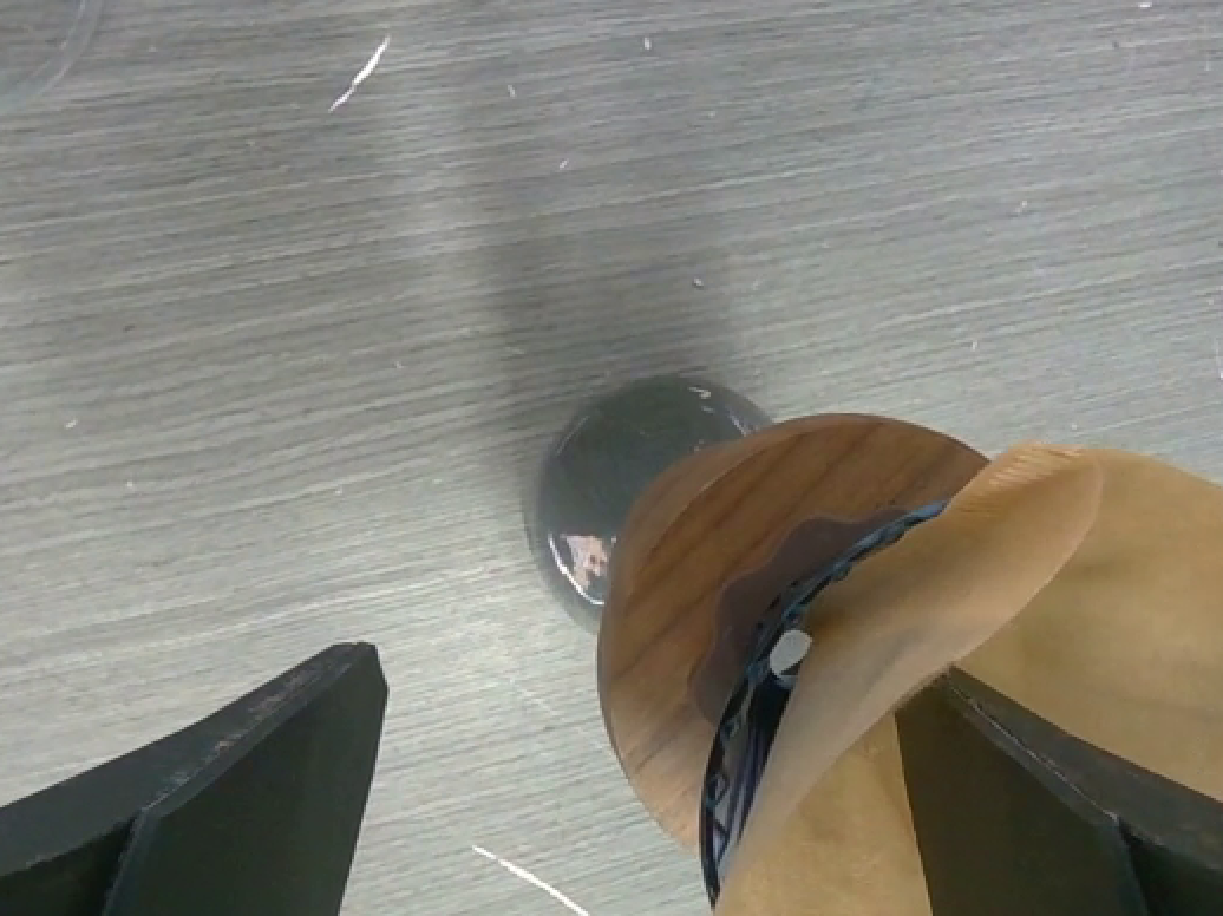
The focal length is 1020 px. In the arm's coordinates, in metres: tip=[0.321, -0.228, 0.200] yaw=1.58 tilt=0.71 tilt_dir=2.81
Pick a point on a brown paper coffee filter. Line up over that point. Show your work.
Brown paper coffee filter: at (1139, 600)
Spot straight below the gripper: (479, 494)
Gap right in the picture ≈ 0.069 m
Gap up in the picture ≈ 0.012 m (measured parallel to the ground, though from here the point appears below the landing spot)
Picture right, in the arm's axes = (cos(yaw), sin(yaw)) = (cos(1.58), sin(1.58)) = (-0.009, 1.000)
Picture up, in the arm's axes = (-sin(yaw), cos(yaw)) = (-1.000, -0.009)
Move = gap right × picture right + gap up × picture up = 0.069 × (-0.009, 1.000) + 0.012 × (-1.000, -0.009) = (-0.013, 0.069) m
New position = tip + move = (0.321, -0.228) + (-0.013, 0.069) = (0.308, -0.159) m
Length of the move = √((-0.013)² + 0.069²) = 0.070 m
Lined up before moving (within 0.02 m)? 0.070 ≥ 0.02, so no
